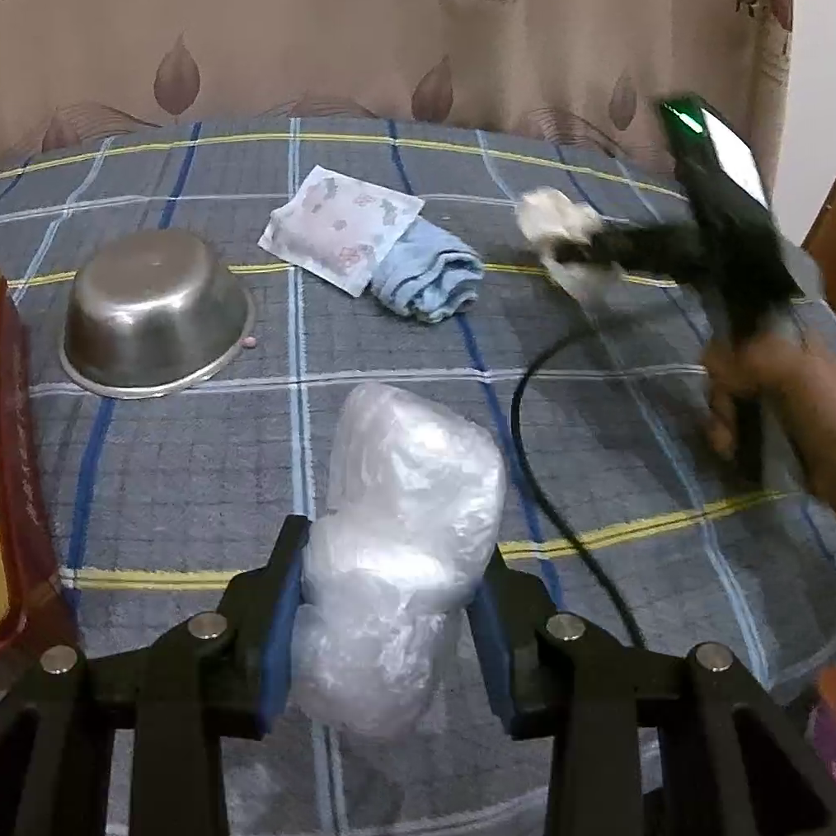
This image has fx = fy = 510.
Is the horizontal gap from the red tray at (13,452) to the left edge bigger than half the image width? no
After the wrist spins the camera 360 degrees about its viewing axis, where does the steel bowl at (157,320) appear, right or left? left
